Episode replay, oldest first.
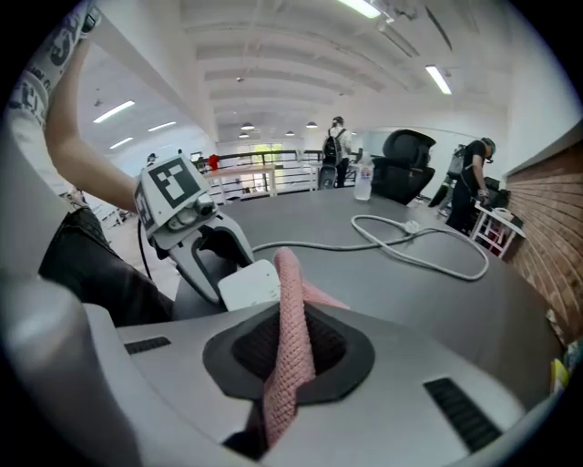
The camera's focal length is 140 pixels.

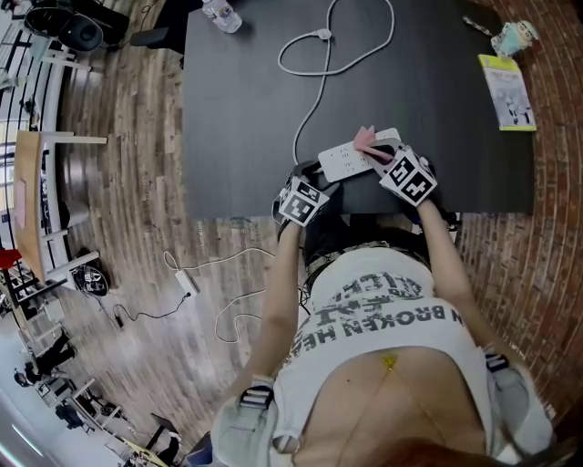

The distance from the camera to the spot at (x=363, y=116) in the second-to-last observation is 3.754 m.
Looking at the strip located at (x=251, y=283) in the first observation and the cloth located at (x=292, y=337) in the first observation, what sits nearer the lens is the cloth.
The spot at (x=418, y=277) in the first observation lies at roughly 0.196 m from the camera.
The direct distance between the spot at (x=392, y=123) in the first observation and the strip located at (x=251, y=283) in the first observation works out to 6.189 m.
